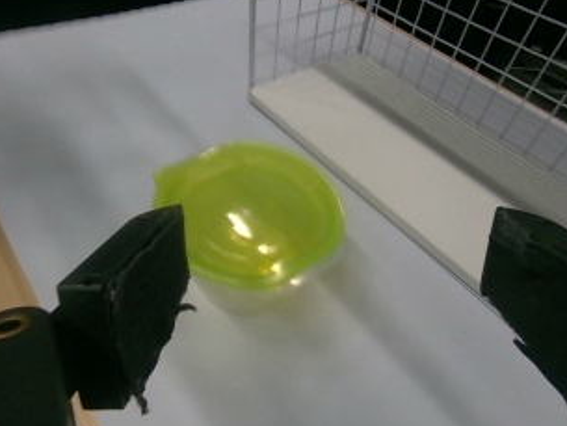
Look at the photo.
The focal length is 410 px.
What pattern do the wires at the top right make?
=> A grid
The point at [218, 335] — depth? Roughly is fine. Say it as you would aloud.
=> Twenty-four centimetres.
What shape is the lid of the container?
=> Round, with a small tab
The point at [49, 93]: more than 50 centimetres from the lens or not? True or false?
=> False.
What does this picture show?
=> A clear container with a lime-green lid sits on a pale surface between dark gripper fingers, near a white shelf with wire mesh sides.
